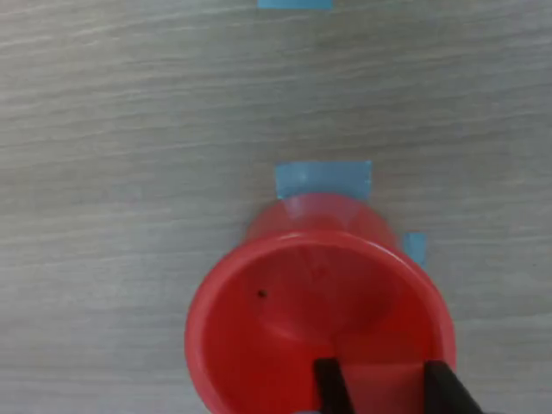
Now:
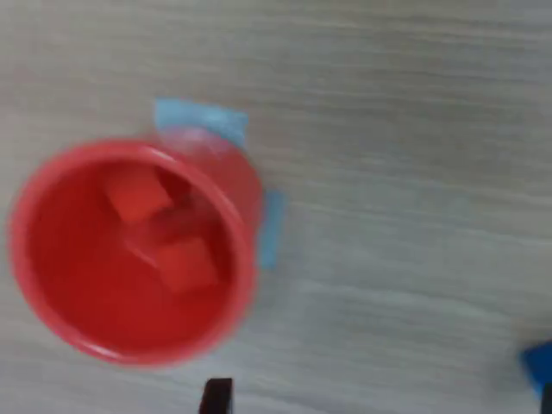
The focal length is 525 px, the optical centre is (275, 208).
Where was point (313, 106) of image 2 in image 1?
[442, 139]
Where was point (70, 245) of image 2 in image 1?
[230, 332]
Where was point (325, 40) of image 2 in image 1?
[446, 71]
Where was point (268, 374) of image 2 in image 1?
out of view
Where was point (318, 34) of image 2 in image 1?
[438, 67]
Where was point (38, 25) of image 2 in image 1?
[147, 116]
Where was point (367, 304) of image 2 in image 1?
[528, 330]
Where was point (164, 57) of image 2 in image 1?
[279, 122]
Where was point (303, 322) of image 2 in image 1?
[459, 362]
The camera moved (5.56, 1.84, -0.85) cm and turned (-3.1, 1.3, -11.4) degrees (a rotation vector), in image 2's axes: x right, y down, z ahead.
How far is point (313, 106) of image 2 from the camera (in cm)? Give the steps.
Same point in image 1: (442, 139)
Lens distortion: small
Corrected for the turn = (442, 139) rotated by (3.1, -1.3, 11.4) degrees = (443, 144)
Parallax in x = 443 − 313 = 130 px
Pixels from centre = 443 − 275 = 168 px
Depth = (focal length × move right − pixels from centre × move ahead) ÷ parallax = (525 × 5.56 − 168 × (-0.85)) ÷ 130 = (2919 − (-142.8)) ÷ 130 = 3061.8 ÷ 130 = 23.6 cm
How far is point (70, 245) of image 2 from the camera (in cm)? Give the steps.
Same point in image 1: (230, 332)
Lens distortion: small
Corrected for the turn = (230, 332) rotated by (3.1, -1.3, 11.4) degrees = (198, 290)
Parallax in x = 198 − 70 = 128 px
Pixels from centre = 198 − 275 = -77 px
Depth = (focal length × move right − pixels from centre × move ahead) ÷ parallax = (525 × 5.56 − (-77) × (-0.85)) ÷ 128 = (2919 − 65.45) ÷ 128 = 2853.55 ÷ 128 = 22.3 cm
